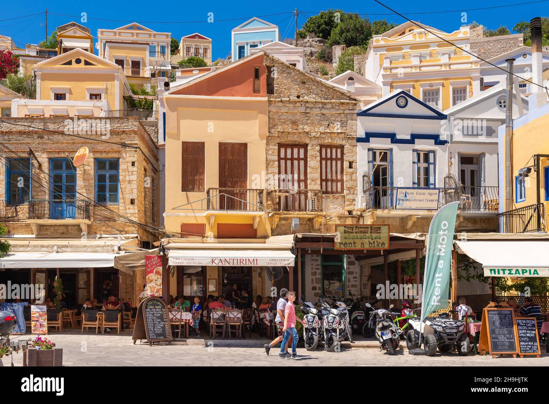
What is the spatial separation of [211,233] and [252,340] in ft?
15.6

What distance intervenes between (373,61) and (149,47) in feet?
83.2

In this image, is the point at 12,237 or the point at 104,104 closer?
the point at 12,237

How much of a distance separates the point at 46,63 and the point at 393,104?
24743 millimetres

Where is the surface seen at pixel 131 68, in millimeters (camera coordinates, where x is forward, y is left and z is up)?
(60531, 13053, 12149)

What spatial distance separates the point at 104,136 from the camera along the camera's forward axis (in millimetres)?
24000

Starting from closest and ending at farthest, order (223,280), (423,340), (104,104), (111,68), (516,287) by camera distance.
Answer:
(423,340), (516,287), (223,280), (104,104), (111,68)

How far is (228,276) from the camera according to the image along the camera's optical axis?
24.6 m

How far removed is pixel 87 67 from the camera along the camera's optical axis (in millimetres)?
41031

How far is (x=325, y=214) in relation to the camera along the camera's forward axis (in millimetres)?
23156

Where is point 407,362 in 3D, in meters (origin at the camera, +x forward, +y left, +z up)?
(14.73, -2.94, -3.56)

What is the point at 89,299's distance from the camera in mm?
24297

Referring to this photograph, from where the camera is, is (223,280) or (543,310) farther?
(223,280)

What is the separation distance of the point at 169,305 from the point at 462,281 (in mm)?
10270

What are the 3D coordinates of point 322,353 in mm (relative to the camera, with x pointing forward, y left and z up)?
(16594, -1207, -3794)

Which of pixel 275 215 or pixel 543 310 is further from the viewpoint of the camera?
pixel 275 215

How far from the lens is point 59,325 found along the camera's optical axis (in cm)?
2086

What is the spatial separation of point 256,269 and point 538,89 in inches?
468

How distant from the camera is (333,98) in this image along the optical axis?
23734 mm

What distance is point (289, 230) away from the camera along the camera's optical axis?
2286 cm

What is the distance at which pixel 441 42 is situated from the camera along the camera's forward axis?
47031mm

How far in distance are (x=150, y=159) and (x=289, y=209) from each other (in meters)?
7.49

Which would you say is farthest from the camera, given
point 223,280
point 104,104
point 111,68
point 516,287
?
point 111,68
